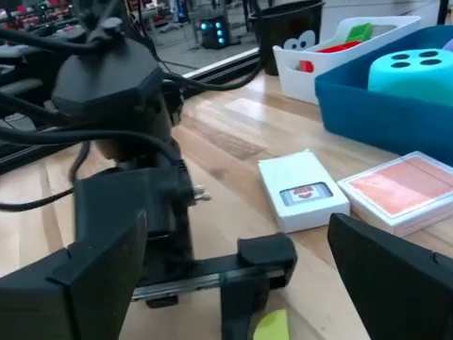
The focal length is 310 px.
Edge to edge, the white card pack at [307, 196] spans 6 cm.
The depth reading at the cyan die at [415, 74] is 29 cm.
